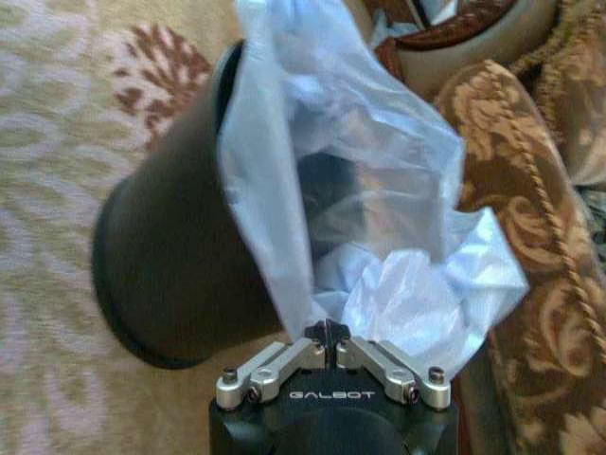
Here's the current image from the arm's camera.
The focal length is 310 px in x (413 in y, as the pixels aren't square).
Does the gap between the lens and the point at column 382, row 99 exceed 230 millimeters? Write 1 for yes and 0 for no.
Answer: 1
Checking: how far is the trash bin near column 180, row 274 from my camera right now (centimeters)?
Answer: 27.6 centimeters
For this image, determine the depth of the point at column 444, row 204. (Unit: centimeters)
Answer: 30.0 centimeters
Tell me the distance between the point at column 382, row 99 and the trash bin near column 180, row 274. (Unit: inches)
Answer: 9.2 inches
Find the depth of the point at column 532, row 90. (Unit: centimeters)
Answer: 81.1 centimeters
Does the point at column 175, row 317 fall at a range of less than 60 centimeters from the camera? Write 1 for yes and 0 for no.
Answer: 1
